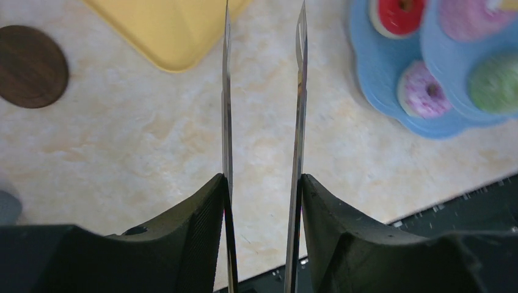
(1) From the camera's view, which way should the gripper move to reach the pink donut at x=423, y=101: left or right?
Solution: right
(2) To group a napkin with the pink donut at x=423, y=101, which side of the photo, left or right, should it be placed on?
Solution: right
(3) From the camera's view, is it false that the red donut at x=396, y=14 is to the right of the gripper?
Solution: no
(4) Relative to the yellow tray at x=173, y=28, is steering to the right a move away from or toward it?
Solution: away from
